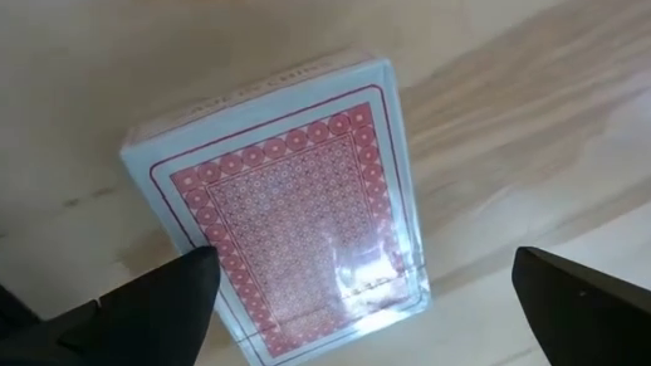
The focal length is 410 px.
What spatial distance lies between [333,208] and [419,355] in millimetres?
112

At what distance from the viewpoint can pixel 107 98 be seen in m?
0.105

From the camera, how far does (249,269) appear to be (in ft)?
0.412

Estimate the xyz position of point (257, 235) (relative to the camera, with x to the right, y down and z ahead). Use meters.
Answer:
(-0.020, 0.016, 0.121)

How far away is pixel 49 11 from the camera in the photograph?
9.3 cm

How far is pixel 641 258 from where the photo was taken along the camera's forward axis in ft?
0.673

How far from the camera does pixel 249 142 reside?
0.108 meters

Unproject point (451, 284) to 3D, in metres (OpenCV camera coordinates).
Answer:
(0.055, 0.044, 0.175)

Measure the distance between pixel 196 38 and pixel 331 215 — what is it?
0.061 m

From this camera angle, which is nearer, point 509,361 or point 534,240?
point 534,240

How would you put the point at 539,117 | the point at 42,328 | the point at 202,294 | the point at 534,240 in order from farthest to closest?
the point at 534,240, the point at 539,117, the point at 202,294, the point at 42,328

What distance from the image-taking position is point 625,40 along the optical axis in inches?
5.43

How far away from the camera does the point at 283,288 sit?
13.2 cm

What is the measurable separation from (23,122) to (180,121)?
38 mm

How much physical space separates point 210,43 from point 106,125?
0.114 feet

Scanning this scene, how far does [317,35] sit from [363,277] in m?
0.079

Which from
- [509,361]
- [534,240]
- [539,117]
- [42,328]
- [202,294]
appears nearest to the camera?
[42,328]

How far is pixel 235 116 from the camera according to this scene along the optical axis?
104mm

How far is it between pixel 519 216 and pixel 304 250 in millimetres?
95

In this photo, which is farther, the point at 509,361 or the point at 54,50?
the point at 509,361

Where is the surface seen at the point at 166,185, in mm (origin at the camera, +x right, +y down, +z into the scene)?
(-42, 1, 108)

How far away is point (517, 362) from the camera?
8.74 inches

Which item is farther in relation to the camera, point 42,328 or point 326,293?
point 326,293
